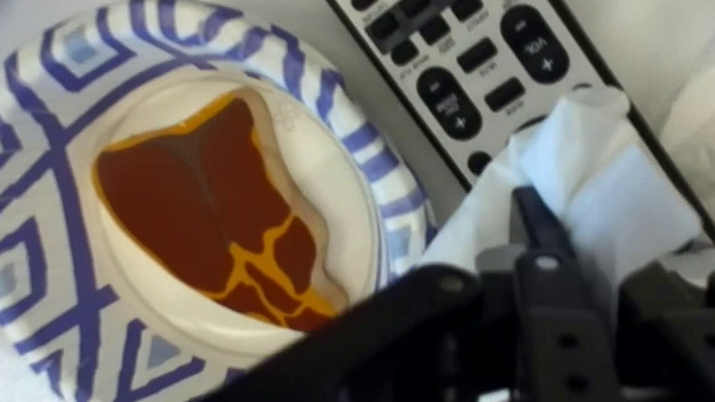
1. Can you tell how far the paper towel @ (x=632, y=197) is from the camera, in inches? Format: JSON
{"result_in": 5.3}
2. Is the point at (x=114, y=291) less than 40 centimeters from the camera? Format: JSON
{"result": true}
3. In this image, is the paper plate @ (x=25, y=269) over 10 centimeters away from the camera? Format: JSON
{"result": true}
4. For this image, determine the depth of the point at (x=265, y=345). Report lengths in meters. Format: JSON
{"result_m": 0.233}
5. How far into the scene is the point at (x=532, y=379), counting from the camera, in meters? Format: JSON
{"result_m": 0.089}
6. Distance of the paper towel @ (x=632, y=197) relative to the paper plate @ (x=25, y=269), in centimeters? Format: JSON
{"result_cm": 18.6}
